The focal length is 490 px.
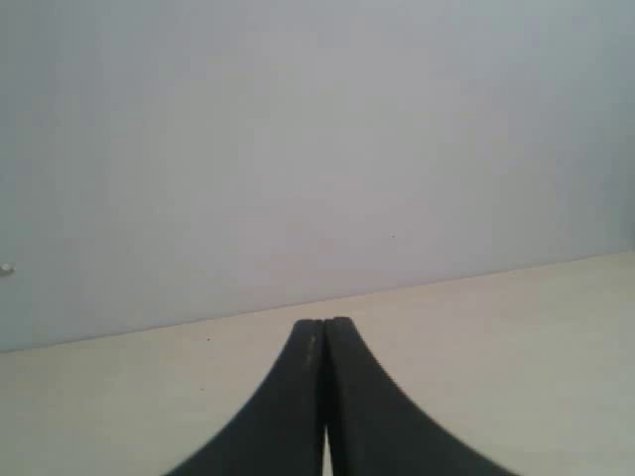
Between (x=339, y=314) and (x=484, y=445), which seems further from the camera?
(x=339, y=314)

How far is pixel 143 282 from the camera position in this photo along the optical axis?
0.704 m

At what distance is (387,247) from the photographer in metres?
0.697

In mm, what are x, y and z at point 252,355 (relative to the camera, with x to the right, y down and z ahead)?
(-77, 166, 597)

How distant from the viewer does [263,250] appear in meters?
0.693

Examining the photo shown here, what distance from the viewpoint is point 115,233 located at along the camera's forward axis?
0.683 m

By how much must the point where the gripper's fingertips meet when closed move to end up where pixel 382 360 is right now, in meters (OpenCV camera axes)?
(0.072, 0.122, 0.420)

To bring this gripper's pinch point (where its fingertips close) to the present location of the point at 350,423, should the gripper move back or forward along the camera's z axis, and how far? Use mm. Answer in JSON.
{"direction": "back", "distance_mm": 46}

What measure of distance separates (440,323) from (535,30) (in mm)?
384

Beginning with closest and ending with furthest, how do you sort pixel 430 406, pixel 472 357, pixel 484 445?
1. pixel 484 445
2. pixel 430 406
3. pixel 472 357

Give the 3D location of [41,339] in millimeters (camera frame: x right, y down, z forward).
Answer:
(-406, 178, 729)

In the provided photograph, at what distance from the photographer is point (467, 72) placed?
629mm

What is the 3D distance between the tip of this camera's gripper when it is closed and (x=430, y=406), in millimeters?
379

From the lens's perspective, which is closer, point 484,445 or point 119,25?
point 484,445

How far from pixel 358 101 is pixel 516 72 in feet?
0.668

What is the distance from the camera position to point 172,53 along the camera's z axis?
61.4 cm

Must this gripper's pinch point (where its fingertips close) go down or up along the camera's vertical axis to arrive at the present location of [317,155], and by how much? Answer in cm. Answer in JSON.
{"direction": "up", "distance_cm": 12.0}

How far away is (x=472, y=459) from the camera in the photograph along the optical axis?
0.063 meters

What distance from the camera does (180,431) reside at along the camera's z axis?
47.9 centimetres

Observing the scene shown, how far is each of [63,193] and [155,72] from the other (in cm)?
20.9

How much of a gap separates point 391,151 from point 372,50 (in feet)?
0.431

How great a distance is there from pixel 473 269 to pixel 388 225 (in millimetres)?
144

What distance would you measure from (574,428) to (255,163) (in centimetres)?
45.9

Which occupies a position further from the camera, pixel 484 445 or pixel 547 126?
pixel 547 126

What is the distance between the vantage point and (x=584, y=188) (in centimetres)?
67.9

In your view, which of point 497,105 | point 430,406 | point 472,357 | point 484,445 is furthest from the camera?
point 497,105

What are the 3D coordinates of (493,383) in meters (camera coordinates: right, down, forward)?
(0.171, 0.158, 0.474)
